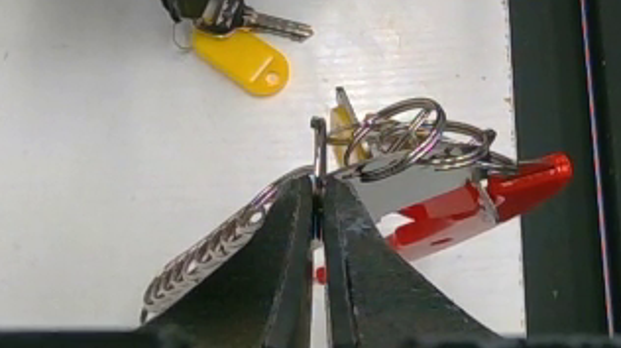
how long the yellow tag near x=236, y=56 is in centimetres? 3.9
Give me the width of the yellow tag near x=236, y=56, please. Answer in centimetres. 2.1
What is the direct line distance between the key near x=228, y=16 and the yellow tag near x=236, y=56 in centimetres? 1.8
